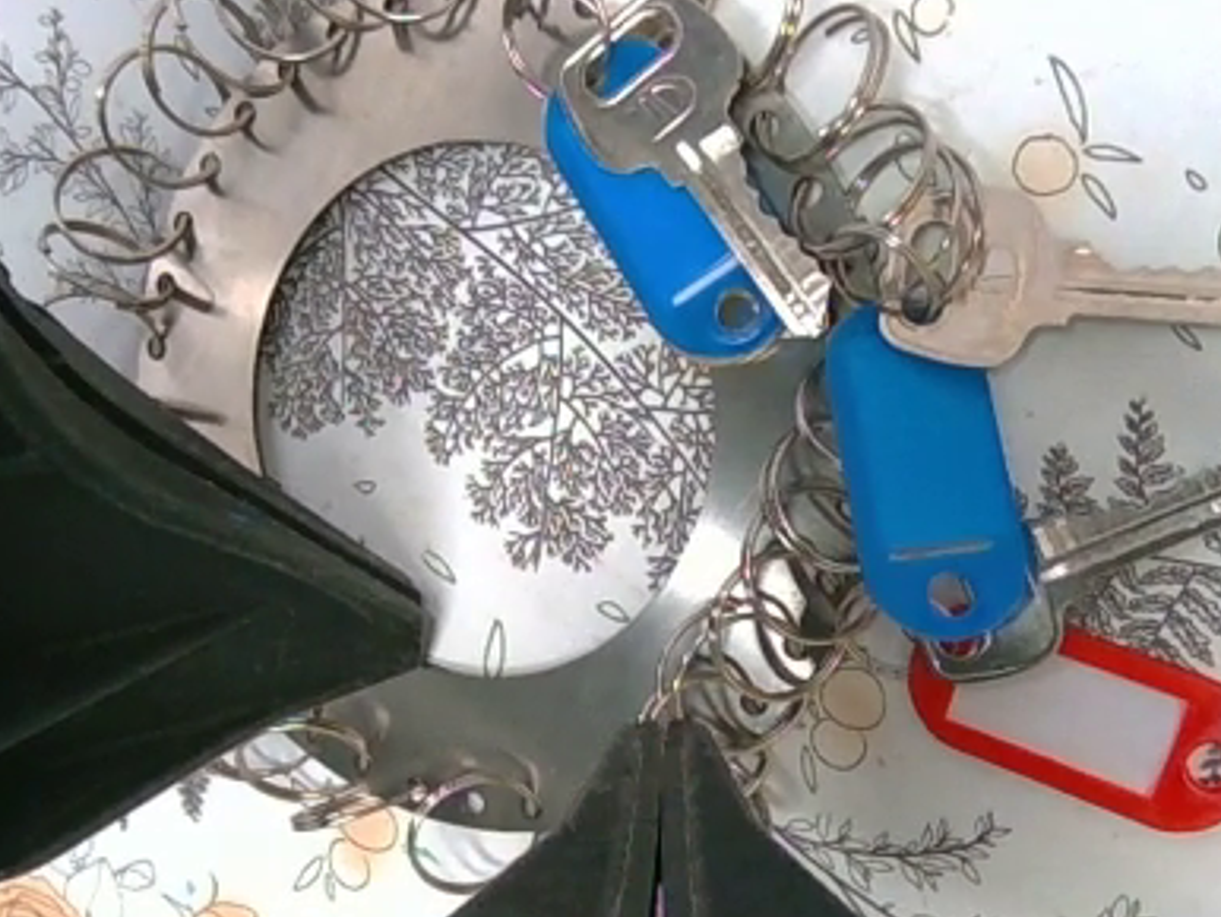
pixel of the blue tag: column 928, row 485
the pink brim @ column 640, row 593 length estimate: Not in frame.
red tag in frame: 1.
